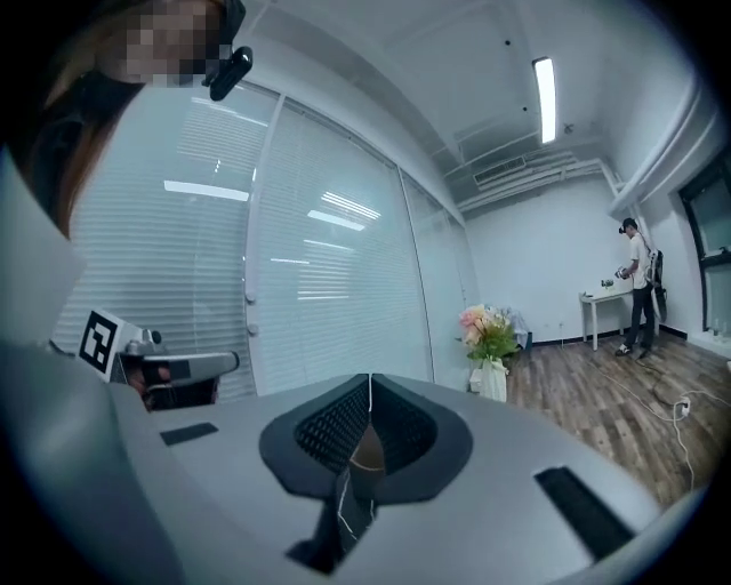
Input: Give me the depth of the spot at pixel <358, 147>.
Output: 3.5 feet
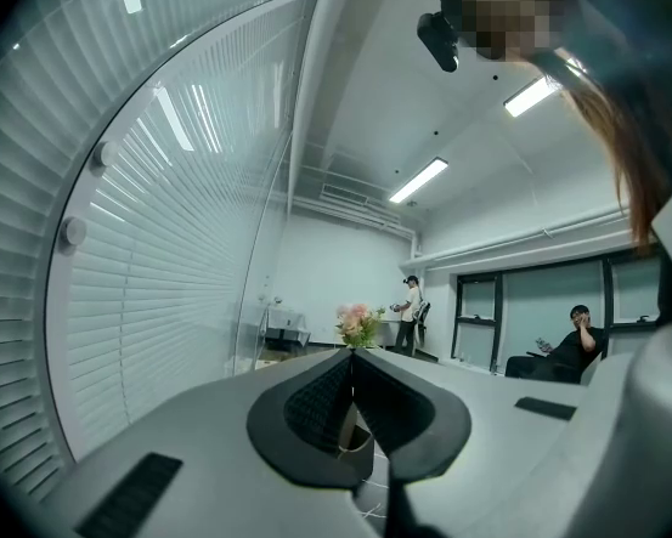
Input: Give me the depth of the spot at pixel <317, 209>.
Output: 12.0 feet
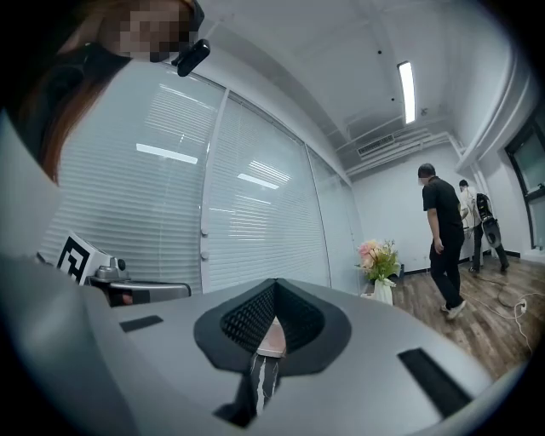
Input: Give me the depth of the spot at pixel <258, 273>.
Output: 2.2 feet
